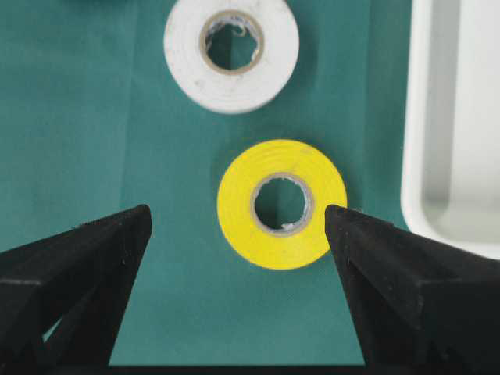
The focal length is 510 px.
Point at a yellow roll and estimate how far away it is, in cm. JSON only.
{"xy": [280, 205], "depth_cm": 29.7}
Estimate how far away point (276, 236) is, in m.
0.286
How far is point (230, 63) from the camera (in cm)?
28.9
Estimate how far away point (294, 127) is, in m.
0.294
